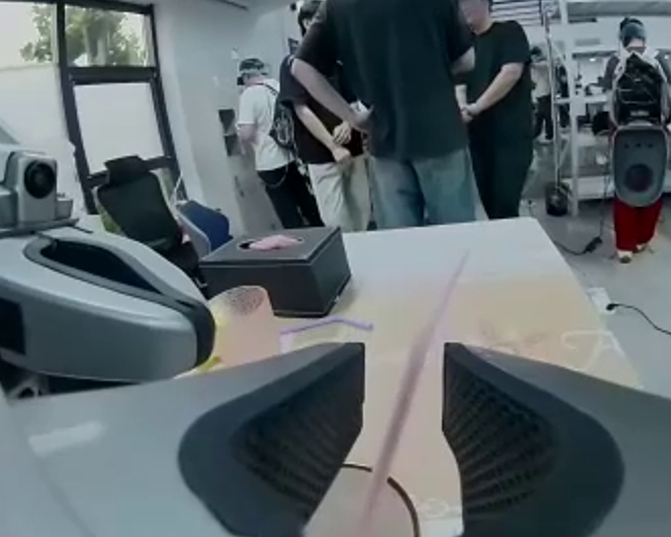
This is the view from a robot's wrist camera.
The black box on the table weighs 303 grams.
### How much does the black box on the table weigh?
303 grams

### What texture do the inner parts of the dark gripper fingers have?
They have a bumpy, grid-like texture.

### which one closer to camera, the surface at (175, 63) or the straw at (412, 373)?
straw at (412, 373)

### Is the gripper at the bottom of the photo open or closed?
The gripper is open, with a gap between its two fingers.

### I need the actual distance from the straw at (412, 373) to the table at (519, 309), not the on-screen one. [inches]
6.6

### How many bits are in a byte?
Eight bits

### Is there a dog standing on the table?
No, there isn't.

